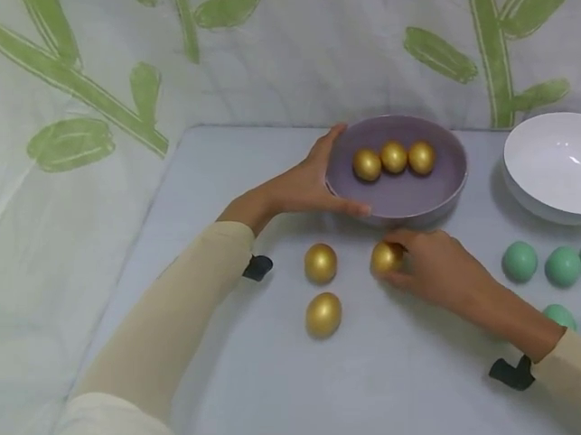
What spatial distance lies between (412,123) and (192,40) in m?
0.316

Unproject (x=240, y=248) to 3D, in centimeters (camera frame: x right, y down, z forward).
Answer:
(-5.1, 3.8, 50.2)

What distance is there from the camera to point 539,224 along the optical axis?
55.8 centimetres

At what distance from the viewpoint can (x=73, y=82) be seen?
567mm

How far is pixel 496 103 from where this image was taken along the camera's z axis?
602mm

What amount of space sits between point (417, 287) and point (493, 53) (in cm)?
36.5

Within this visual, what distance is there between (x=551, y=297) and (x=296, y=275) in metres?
0.339

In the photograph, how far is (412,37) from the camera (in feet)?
1.770

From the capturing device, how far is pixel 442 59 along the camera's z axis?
0.557 m

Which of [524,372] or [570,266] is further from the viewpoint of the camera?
[570,266]

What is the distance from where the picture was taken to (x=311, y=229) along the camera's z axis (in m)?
0.628

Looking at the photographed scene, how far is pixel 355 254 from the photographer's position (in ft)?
1.954

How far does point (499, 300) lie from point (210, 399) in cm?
33.7

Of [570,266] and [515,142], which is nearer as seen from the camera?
[570,266]

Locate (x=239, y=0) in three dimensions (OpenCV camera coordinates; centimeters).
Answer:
(-6.0, -29.2, 54.9)

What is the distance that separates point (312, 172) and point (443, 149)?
8.17 inches

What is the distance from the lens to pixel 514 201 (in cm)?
57.3

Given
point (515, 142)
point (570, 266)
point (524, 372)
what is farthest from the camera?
point (515, 142)

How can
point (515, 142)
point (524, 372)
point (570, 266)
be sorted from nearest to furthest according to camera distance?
point (524, 372), point (570, 266), point (515, 142)

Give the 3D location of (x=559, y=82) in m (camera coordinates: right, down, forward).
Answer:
(0.373, -0.215, 0.531)

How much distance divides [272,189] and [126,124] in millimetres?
240

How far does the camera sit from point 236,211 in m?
0.535
